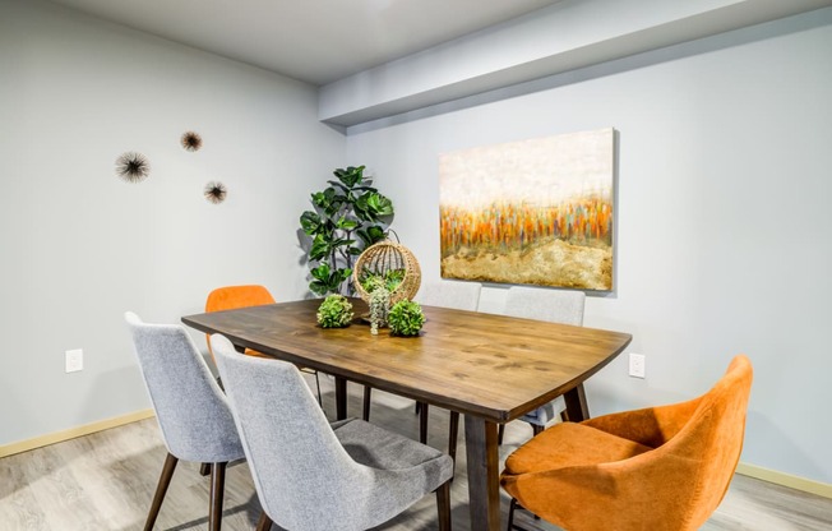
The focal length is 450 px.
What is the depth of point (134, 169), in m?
2.814
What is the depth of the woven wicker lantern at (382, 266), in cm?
198.1
